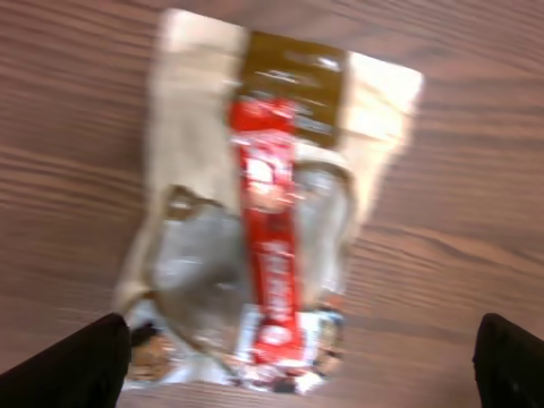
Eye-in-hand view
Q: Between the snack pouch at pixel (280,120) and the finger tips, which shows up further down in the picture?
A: The finger tips.
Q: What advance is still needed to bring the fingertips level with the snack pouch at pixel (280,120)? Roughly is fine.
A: 13 centimeters.
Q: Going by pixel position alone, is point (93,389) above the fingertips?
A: No.
